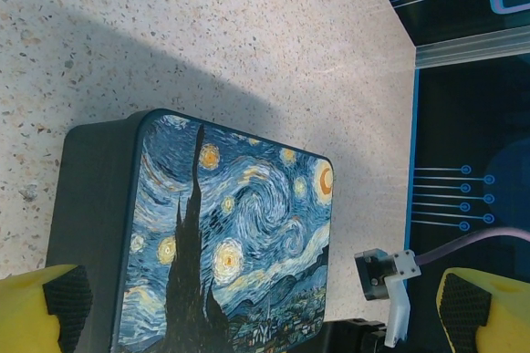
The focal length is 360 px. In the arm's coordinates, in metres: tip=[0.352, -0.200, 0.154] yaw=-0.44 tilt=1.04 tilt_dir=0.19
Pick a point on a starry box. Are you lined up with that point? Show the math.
Starry box: pixel (194, 221)
Where the gripper would land if lowered straight down: (108, 248)
Gap right in the image ~ 0.038 m
Gap up in the image ~ 0.007 m
Image right, in the arm's axes = (cos(yaw), sin(yaw)) = (cos(-0.44), sin(-0.44)) = (0.905, -0.426)
Image up, in the arm's axes = (-sin(yaw), cos(yaw)) = (0.426, 0.905)
Move = gap right * image right + gap up * image up = 0.038 * (0.905, -0.426) + 0.007 * (0.426, 0.905) = (0.037, -0.010) m
Goal = tip + move = (0.352, -0.200) + (0.037, -0.010) = (0.389, -0.210) m
Length of the move = sqrt(0.037**2 + (-0.010)**2) = 0.038 m
Lined up (within 0.02 m)? 0.038 >= 0.02, so no
